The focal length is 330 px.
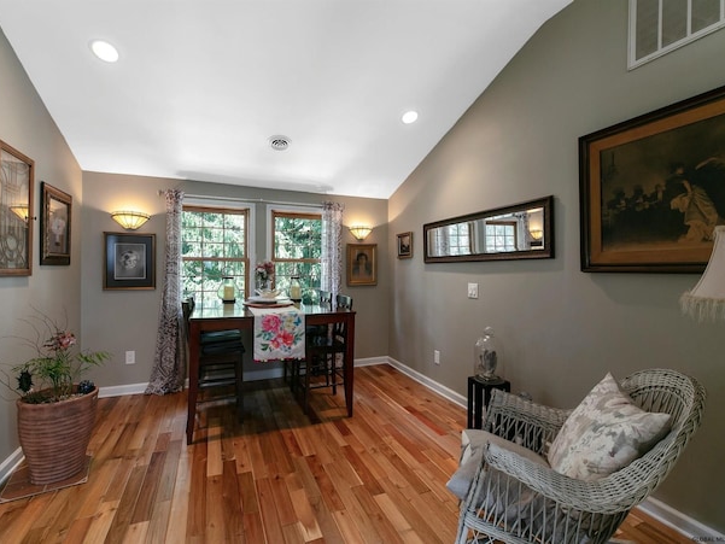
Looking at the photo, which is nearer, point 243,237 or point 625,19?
point 625,19

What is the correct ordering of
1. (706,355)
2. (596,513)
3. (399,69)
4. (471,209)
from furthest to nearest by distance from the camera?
(471,209), (399,69), (706,355), (596,513)

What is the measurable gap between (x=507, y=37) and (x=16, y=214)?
3506 millimetres

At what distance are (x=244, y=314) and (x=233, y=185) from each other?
1775mm

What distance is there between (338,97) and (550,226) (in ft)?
6.20

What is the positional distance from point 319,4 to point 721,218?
2.36m

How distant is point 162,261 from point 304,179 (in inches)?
68.6

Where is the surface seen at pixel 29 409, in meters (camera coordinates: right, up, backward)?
(-1.87, -0.77, -1.84)

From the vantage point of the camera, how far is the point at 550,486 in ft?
3.52

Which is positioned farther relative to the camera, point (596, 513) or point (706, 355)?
point (706, 355)

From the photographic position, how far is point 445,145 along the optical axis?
3.29m

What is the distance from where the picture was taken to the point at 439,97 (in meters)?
2.80

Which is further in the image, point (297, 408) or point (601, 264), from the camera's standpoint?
point (297, 408)

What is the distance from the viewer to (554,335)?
225 centimetres

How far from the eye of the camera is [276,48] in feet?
7.33

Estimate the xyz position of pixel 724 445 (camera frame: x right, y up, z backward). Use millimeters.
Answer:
(1624, -779, -1505)

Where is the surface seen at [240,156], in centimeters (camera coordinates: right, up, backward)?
(-121, 115, -327)

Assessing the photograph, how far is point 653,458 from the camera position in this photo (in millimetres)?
1043

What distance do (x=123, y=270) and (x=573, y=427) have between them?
3817 mm

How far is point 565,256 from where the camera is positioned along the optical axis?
217 cm

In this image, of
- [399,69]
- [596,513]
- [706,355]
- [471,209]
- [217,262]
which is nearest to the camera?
[596,513]

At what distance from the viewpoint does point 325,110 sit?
2.81m

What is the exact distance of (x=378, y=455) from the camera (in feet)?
7.45
